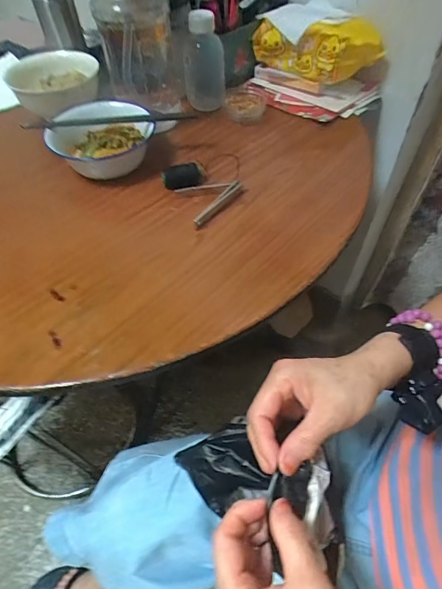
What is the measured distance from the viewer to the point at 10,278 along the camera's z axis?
0.43 meters

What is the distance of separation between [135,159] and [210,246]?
189 mm

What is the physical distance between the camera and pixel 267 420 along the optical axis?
0.980 feet

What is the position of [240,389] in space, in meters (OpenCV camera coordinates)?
(0.059, 0.297, 1.141)

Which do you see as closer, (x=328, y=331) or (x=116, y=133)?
(x=116, y=133)

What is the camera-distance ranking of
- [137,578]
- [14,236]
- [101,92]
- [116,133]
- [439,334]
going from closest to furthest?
[439,334]
[137,578]
[14,236]
[116,133]
[101,92]

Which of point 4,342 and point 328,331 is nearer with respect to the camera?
point 4,342

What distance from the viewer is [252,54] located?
2.267 ft

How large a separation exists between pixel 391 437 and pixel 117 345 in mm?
340

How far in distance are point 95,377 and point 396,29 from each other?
55.4 cm

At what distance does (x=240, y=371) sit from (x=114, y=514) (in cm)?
75.4

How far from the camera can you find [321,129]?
0.60 m

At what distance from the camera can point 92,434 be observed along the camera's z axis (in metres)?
1.07

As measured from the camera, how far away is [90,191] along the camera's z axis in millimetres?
533

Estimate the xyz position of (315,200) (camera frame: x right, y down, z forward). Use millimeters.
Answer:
(129, -128, 499)

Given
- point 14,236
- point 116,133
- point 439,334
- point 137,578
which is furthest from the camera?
point 116,133

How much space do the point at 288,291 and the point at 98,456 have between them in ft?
2.85

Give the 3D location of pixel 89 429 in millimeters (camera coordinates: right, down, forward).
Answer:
(-384, 394, 1065)

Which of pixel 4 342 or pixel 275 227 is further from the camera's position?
pixel 275 227

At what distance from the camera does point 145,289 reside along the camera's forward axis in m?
0.41

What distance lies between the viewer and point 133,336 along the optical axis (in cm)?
37.6

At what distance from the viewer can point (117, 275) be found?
42.7 centimetres

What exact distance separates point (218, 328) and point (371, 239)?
72.7cm
